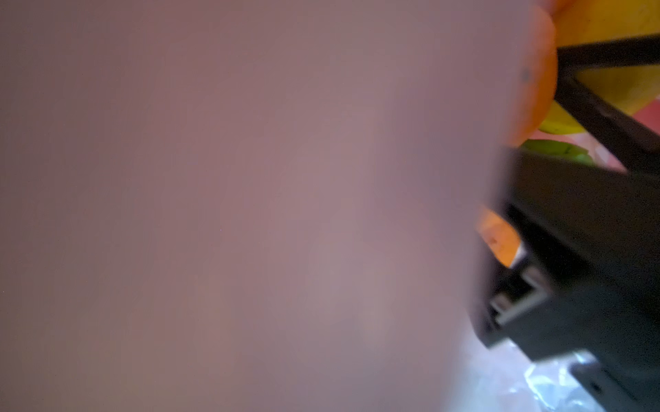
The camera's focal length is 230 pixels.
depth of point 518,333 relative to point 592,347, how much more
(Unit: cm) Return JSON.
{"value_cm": 2.3}
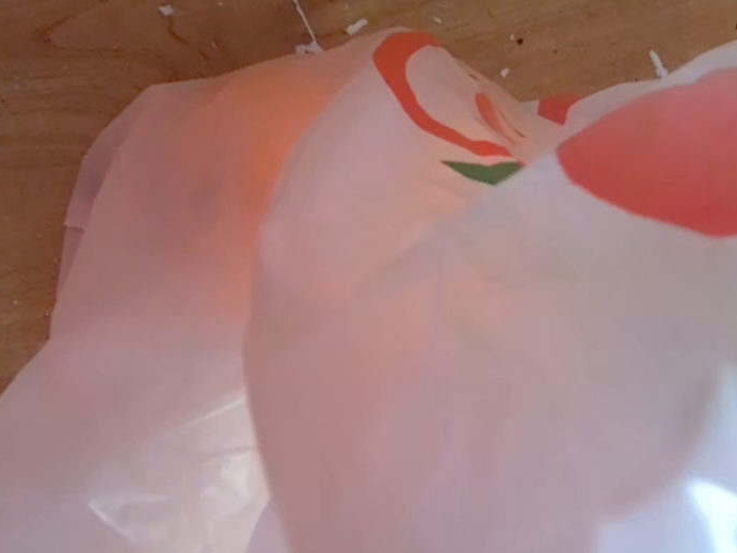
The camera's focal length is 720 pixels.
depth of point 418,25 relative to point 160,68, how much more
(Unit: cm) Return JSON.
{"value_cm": 3.8}
